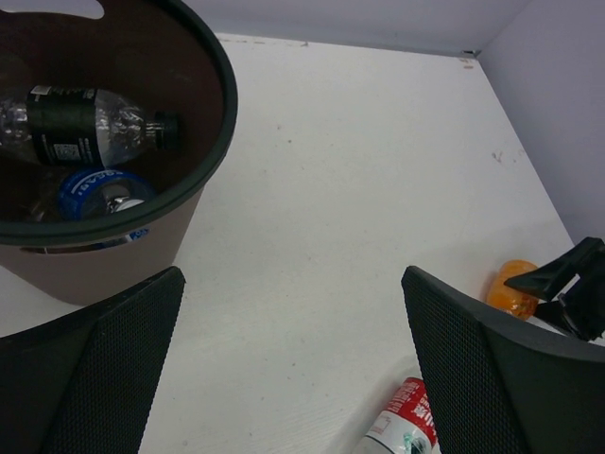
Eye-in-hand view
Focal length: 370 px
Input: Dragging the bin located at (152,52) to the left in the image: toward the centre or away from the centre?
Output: away from the centre
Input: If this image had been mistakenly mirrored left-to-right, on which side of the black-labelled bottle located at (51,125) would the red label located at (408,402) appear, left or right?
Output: left
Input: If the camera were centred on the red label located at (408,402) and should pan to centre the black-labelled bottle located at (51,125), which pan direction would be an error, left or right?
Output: right
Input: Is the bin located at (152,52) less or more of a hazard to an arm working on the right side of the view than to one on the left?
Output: less
